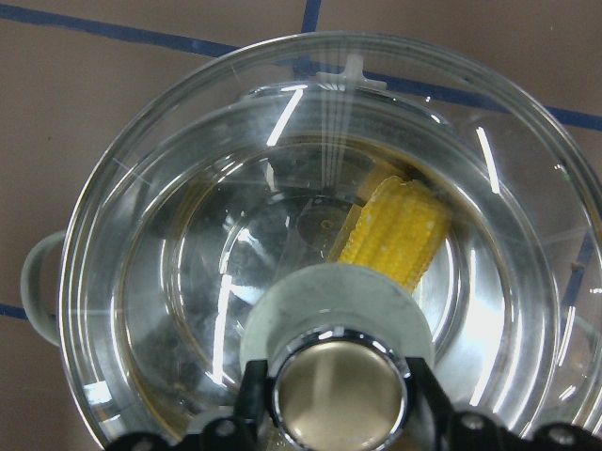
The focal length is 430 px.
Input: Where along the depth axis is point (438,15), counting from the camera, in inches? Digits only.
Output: 12
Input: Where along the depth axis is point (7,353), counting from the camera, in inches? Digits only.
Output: 15
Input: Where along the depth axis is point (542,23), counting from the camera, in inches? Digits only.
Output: 12
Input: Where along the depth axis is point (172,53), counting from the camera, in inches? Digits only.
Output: 12
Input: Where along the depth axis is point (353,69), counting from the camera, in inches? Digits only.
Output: 8
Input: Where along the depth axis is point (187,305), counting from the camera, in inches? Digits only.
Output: 10
